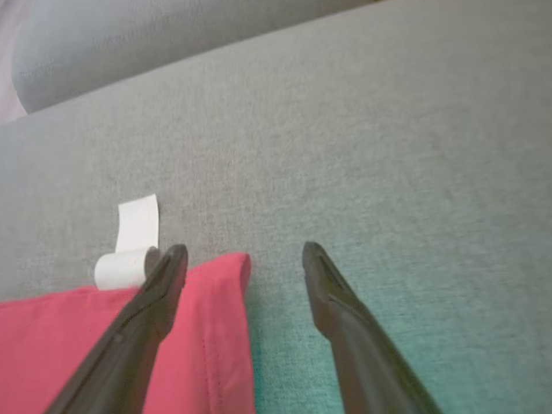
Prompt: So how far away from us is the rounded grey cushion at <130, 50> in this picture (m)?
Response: 0.386 meters

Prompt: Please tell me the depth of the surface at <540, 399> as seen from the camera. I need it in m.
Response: 0.108 meters

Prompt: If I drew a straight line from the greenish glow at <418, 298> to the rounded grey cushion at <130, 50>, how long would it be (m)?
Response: 0.449 meters

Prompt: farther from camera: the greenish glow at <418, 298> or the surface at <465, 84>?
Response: The surface at <465, 84>

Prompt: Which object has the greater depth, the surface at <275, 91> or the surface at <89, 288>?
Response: The surface at <275, 91>

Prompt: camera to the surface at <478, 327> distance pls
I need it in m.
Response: 0.122 meters

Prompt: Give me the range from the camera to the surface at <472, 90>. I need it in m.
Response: 0.184 meters

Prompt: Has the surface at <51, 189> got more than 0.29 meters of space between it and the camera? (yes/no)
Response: No

